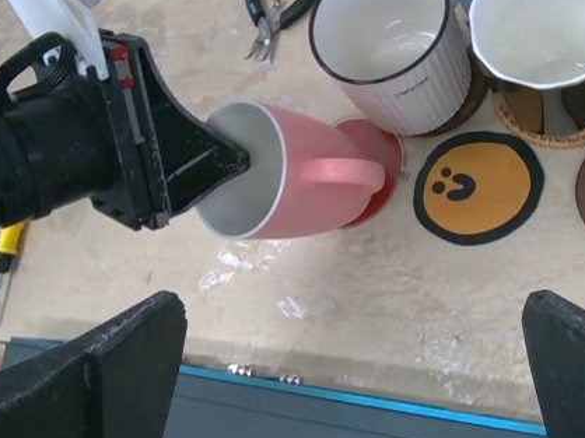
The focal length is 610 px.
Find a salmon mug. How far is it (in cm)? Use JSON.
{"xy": [305, 188], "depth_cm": 34.2}
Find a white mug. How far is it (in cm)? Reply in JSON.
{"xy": [384, 30], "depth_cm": 40.3}
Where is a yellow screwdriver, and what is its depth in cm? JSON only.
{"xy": [4, 253], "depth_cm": 55.9}
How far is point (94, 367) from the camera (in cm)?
9.9
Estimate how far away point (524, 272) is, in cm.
40.7
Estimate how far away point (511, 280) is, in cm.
40.9
